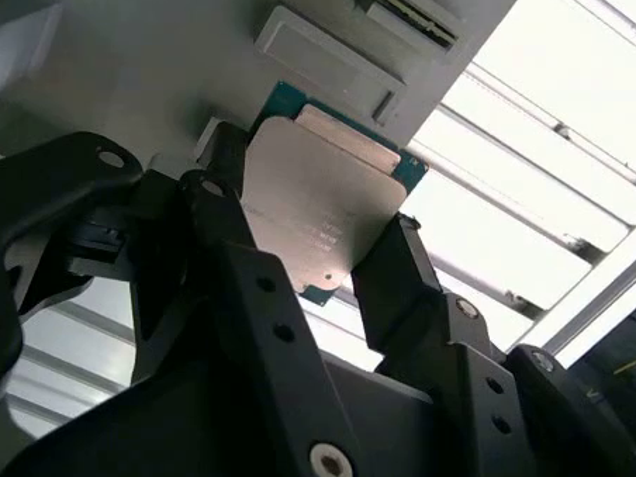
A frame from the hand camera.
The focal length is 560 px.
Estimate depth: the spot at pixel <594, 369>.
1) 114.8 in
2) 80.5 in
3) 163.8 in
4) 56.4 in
4) 56.4 in
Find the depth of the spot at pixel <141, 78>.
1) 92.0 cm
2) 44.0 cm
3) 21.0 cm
3) 21.0 cm
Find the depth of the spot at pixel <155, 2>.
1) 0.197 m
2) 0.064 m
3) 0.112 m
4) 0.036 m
1) 0.197 m
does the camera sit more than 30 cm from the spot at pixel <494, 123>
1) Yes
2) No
2) No
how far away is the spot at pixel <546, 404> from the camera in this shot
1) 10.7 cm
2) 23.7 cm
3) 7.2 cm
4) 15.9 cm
1) 10.7 cm
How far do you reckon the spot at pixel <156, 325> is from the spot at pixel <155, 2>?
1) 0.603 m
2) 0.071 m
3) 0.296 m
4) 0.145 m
4) 0.145 m
